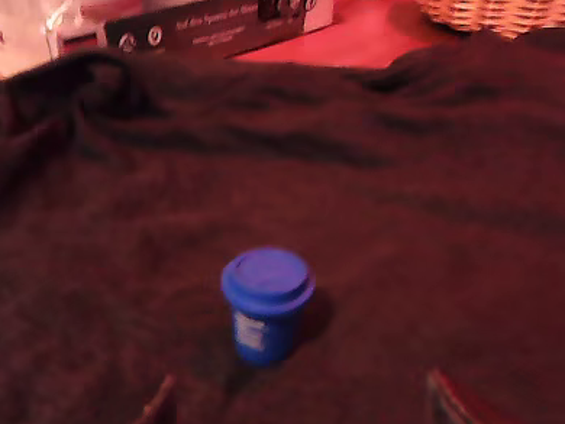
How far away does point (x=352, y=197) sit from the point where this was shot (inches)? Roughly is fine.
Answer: Point (x=352, y=197) is at a depth of 15 inches.
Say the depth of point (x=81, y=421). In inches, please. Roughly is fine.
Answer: From the viewpoint of this photo, point (x=81, y=421) is 9 inches away.
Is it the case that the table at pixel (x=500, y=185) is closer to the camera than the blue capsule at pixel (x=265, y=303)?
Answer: No.
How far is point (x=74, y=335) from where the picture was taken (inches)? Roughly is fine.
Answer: From the lens, point (x=74, y=335) is about 11 inches away.
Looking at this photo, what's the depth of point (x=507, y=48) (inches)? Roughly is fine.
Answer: Point (x=507, y=48) sits 19 inches from the camera.
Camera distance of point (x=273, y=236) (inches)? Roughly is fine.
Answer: The z-distance from the camera to point (x=273, y=236) is 13 inches.
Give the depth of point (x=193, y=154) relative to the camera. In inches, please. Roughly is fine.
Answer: Relative to the camera, point (x=193, y=154) sits at a depth of 16 inches.
